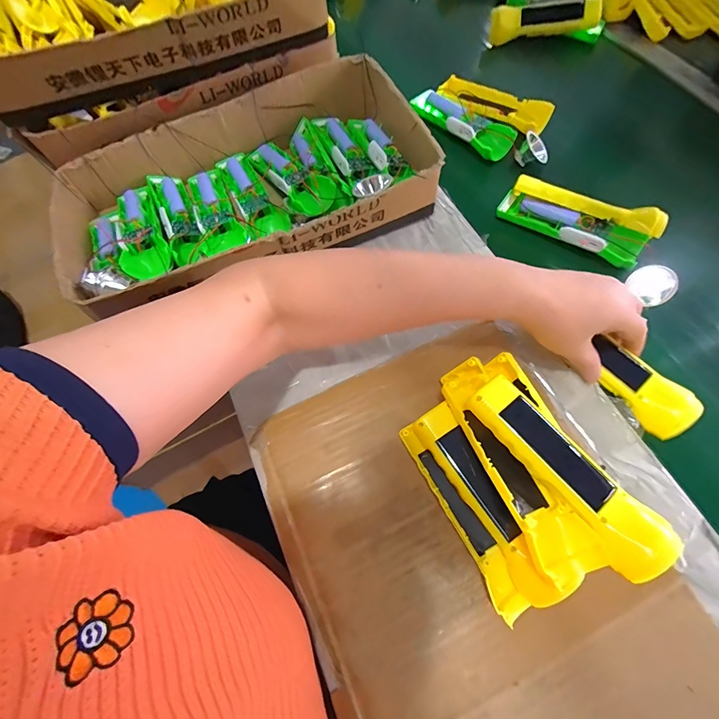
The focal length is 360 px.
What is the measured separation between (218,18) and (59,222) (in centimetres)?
28.4

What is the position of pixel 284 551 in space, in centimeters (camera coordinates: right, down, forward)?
(-6.5, 16.8, 31.9)

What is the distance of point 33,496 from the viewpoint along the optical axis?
0.15 meters

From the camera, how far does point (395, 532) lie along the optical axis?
1.030 feet

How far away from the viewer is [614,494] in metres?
0.26

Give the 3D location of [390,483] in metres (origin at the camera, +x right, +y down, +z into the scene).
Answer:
(0.028, 0.113, 0.331)

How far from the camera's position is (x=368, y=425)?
353 millimetres

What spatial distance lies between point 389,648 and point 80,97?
0.65 m

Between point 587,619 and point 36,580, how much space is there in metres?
0.35

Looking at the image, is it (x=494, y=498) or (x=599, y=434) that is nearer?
(x=494, y=498)

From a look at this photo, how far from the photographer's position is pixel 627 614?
0.28 meters

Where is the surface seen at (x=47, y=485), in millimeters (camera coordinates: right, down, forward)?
(-132, 53, 154)

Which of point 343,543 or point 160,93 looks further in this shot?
point 160,93

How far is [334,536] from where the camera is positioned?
0.32 metres

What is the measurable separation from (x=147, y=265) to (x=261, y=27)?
303 mm

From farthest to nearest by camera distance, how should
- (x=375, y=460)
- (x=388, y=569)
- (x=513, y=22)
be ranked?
(x=513, y=22) → (x=375, y=460) → (x=388, y=569)

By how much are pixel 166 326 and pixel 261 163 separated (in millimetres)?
371

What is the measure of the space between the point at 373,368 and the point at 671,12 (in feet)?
2.47

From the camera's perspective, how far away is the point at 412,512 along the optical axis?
1.049 ft

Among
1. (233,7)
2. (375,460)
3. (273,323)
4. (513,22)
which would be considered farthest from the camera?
(513,22)

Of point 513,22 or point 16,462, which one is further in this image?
point 513,22

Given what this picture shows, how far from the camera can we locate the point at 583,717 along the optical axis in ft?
0.85

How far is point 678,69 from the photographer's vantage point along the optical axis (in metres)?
0.54
